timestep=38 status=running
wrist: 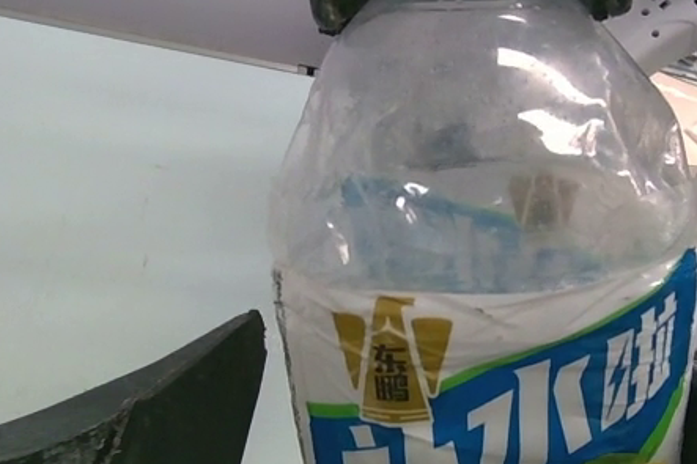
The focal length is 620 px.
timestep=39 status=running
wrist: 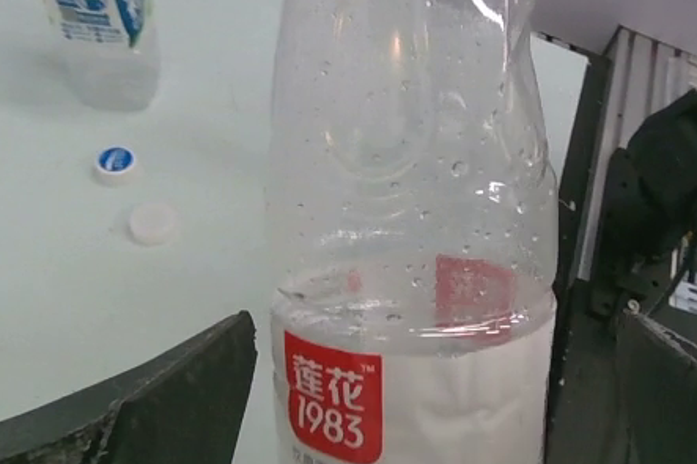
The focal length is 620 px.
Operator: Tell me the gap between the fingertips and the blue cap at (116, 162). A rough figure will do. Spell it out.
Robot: forty-two centimetres
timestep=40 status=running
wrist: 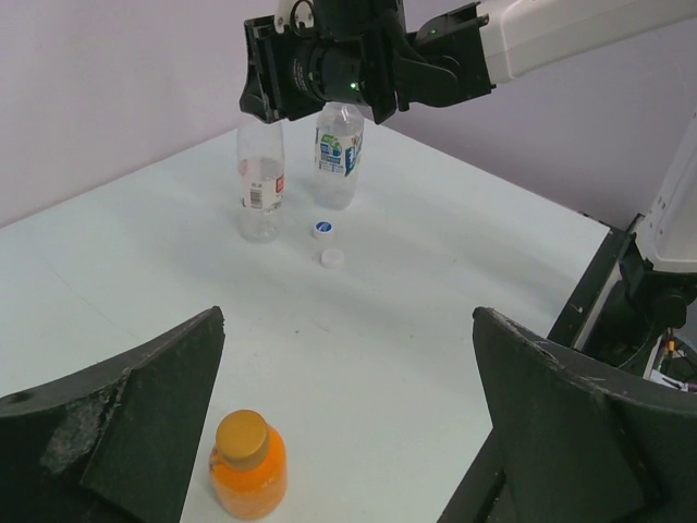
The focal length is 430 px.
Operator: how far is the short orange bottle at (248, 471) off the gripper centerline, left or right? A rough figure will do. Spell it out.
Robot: eight centimetres left
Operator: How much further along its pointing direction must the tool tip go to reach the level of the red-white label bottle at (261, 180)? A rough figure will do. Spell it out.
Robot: thirty-six centimetres
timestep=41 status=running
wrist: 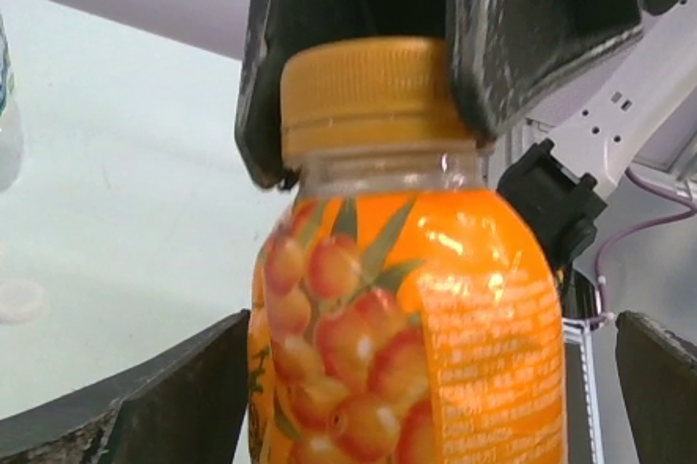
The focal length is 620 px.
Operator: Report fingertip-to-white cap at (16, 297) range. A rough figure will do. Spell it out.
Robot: forty-two centimetres
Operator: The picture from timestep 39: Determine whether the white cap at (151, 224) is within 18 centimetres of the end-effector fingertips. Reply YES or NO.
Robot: NO
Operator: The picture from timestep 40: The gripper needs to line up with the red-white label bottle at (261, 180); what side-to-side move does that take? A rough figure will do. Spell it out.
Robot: twelve centimetres left
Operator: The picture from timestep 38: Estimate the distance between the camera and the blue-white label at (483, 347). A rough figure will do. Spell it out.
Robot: eight centimetres
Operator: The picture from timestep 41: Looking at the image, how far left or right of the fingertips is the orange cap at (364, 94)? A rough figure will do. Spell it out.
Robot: one centimetre left
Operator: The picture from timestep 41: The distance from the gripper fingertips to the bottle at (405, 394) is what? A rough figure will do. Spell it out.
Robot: five centimetres
